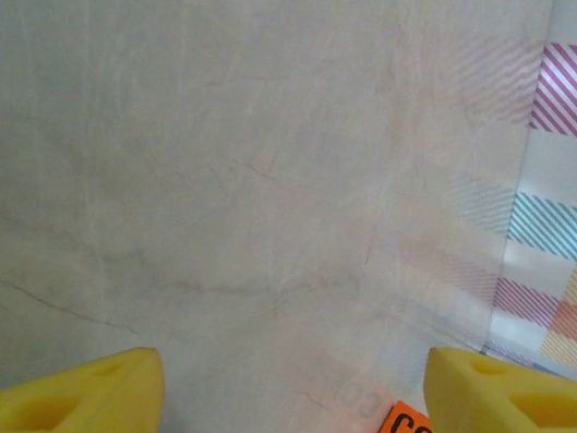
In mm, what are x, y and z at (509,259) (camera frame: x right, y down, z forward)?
(290, 56, 557)

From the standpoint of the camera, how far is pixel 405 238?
0.799ft

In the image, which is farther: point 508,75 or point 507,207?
point 507,207

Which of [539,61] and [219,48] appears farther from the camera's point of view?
[539,61]

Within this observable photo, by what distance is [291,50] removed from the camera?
11.8cm

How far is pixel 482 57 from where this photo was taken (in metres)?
0.237

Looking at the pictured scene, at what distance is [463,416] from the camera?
0.075 m

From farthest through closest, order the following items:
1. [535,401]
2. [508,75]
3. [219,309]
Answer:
[508,75] → [219,309] → [535,401]

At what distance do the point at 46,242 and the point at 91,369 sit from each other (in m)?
0.026

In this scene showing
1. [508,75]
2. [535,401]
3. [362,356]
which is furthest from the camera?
[508,75]

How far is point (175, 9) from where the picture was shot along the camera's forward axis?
87 mm

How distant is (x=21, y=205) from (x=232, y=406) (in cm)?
11.6

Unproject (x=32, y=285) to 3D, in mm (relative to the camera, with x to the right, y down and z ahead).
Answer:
(-51, 14, 85)

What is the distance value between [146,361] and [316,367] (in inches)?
5.59

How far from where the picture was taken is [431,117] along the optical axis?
211mm

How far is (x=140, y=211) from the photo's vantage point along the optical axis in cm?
9.9

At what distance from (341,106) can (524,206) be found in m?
0.413

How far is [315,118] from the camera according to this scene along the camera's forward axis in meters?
0.138

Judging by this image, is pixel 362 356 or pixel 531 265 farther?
pixel 531 265

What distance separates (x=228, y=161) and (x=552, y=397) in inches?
3.41

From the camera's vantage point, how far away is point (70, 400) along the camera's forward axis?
70 millimetres

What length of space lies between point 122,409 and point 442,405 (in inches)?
2.36

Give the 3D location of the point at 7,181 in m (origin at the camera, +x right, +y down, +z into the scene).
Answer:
(-0.050, -0.006, 0.075)
